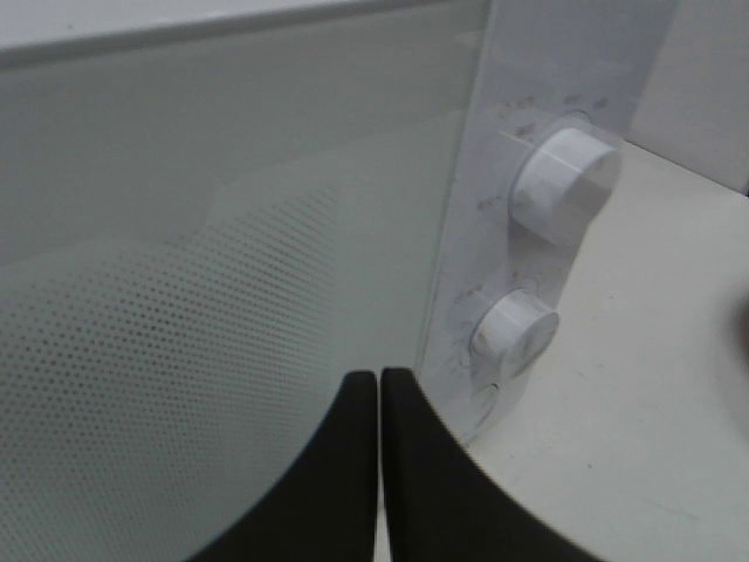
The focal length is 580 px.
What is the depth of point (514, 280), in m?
0.240
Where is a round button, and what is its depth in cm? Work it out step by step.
Location: (565, 182)
Opposite edges: (537, 234), (590, 135)
Size in the image = sqrt((590 - 537)^2 + (234 - 135)^2) = 112 px
Actual size ≈ 3.8 cm
Depth = focal length * actual size / size in the image = 580 * 3.8 / 112 = 19.7 cm
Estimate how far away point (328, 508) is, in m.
0.072
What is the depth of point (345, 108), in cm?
13.2
